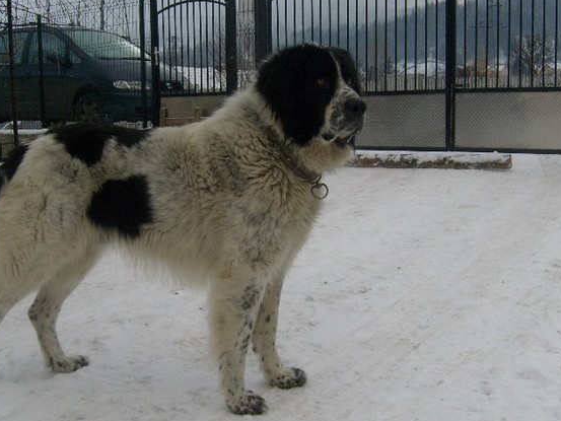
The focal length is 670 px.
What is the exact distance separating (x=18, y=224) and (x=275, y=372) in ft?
5.39

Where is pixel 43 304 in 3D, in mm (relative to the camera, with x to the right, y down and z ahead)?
(-1438, 572, 4032)

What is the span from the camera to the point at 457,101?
10.1 metres

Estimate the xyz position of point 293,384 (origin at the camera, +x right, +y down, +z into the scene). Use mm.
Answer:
(74, 980, 3779)

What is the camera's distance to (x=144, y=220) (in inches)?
145

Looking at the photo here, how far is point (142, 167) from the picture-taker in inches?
145

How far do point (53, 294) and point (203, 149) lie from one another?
131 cm

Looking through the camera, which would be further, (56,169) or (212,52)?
(212,52)

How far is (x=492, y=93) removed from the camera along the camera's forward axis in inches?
387

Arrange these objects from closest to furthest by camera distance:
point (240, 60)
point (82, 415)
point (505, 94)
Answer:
point (82, 415) < point (505, 94) < point (240, 60)

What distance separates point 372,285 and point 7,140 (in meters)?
9.25

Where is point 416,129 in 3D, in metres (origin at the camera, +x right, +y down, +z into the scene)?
(2.09, -1.25, 10.40)

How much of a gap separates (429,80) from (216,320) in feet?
26.1

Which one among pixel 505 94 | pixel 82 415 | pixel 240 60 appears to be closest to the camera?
pixel 82 415

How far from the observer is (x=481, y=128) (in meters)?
10.00

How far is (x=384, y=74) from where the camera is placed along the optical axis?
1073 cm

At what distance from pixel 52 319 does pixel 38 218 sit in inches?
29.2

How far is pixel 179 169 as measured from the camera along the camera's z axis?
367 centimetres

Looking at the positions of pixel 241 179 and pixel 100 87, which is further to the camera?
pixel 100 87

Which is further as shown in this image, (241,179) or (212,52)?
(212,52)

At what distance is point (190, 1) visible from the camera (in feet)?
38.4

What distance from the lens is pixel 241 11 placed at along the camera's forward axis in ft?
37.3

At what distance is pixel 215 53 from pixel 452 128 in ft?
14.7
